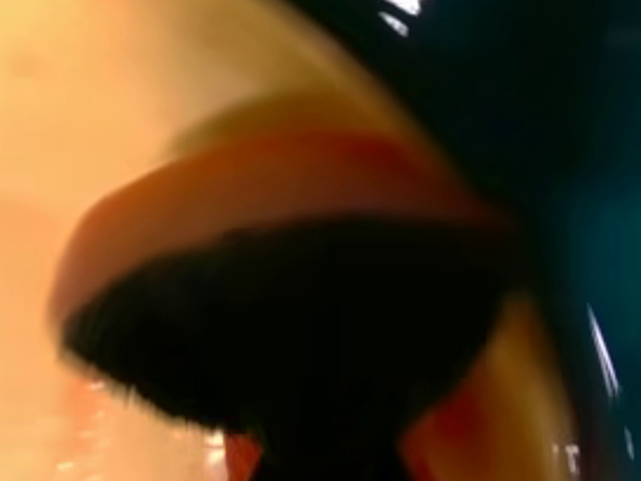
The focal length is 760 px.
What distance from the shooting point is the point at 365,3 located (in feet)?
0.341

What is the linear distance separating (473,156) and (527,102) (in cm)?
1.1

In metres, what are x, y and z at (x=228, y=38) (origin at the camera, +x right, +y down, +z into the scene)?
(-0.012, -0.026, 0.095)

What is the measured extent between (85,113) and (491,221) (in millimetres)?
60

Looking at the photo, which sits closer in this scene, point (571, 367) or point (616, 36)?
point (616, 36)

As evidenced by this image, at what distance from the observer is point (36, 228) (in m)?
0.110

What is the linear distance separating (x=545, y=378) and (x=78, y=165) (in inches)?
3.04

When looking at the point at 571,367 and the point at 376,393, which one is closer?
the point at 376,393

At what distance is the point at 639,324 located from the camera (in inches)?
4.55

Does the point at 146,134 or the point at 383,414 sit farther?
the point at 146,134

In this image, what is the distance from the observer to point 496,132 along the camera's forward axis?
0.108 m

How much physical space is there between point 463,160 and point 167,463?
65mm

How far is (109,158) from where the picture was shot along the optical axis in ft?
0.341

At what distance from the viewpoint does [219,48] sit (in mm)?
95

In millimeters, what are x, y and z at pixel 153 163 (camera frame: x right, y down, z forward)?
(-22, -11, 102)

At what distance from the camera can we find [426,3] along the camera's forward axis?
0.102 m

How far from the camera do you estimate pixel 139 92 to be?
10.0 cm

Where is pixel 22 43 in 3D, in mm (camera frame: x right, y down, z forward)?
(-40, -27, 101)

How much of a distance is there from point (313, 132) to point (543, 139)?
34mm

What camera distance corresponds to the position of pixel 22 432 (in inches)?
4.89

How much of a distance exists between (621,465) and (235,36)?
0.092 meters
